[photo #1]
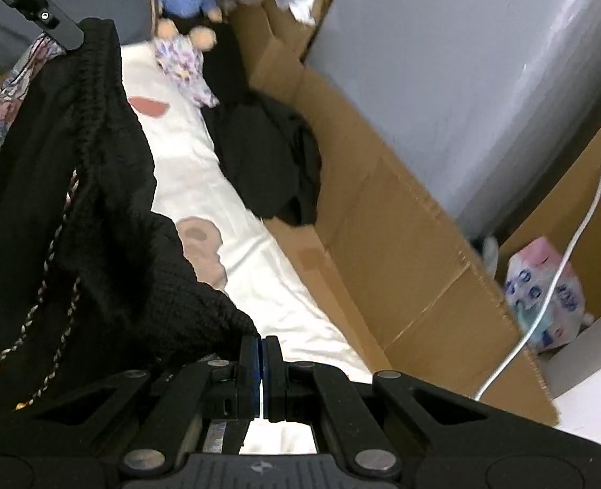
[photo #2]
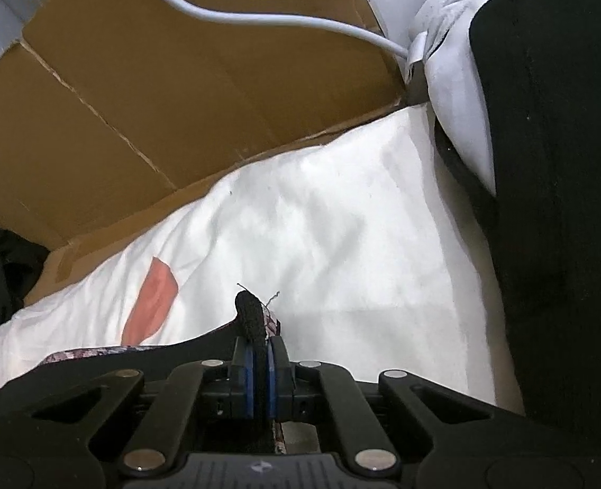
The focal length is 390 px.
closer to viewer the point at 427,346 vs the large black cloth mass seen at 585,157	the large black cloth mass seen at 585,157
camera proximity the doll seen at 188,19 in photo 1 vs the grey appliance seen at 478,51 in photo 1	the grey appliance
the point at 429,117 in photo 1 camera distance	56 centimeters
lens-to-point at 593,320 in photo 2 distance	9 centimeters
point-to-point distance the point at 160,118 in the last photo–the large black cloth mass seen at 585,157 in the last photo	29 centimeters
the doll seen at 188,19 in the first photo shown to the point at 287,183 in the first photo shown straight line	53 centimeters
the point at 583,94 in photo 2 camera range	11 centimeters
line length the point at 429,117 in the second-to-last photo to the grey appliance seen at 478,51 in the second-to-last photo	13 centimeters
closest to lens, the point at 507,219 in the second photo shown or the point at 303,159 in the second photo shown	the point at 507,219 in the second photo shown
